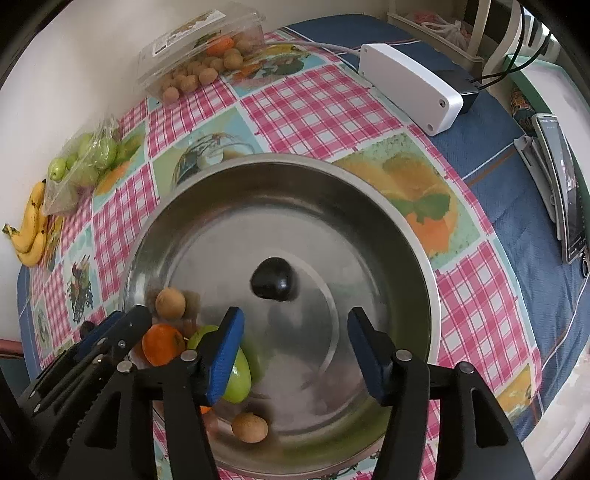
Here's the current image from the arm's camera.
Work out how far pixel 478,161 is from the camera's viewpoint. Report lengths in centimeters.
Approximately 14.7 centimeters.
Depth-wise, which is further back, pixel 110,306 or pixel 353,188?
It's pixel 110,306.
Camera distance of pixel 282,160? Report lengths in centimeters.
14.0 centimeters or so.
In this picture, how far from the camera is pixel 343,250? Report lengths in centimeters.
Looks like 15.1 centimeters.
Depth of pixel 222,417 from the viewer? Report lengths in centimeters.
About 14.1 centimeters.
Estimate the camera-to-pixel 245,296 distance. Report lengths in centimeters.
That's 15.9 centimeters.
